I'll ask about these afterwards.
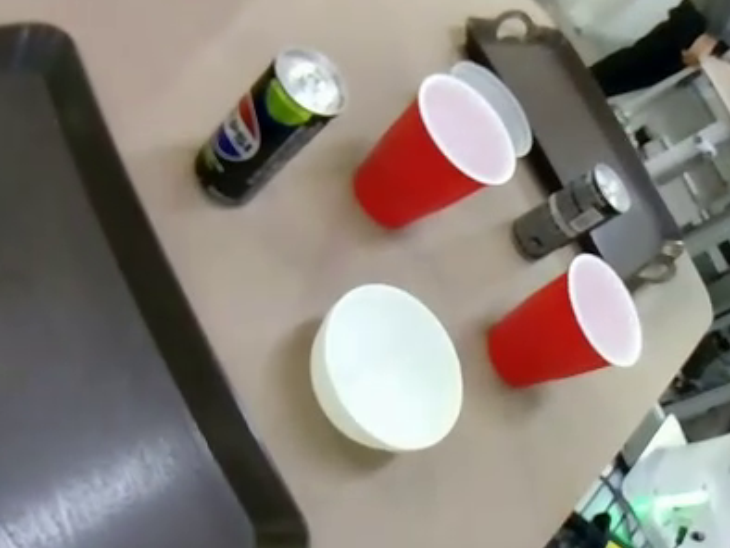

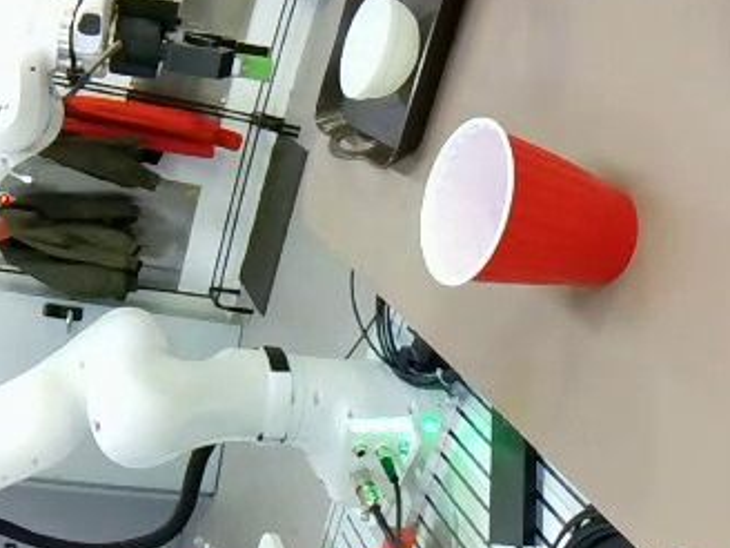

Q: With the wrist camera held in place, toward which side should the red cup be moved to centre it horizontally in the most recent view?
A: left
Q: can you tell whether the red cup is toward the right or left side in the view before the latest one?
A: right
